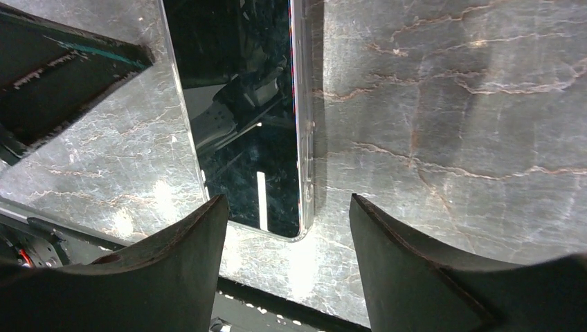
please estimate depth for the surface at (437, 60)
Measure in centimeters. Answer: 12.4 cm or so.
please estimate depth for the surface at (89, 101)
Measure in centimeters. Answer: 15.0 cm or so.
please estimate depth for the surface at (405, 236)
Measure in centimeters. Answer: 9.2 cm or so.
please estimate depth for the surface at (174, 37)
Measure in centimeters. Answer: 15.0 cm or so.
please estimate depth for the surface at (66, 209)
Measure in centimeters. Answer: 30.8 cm or so.
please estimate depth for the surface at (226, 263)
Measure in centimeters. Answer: 24.5 cm or so.
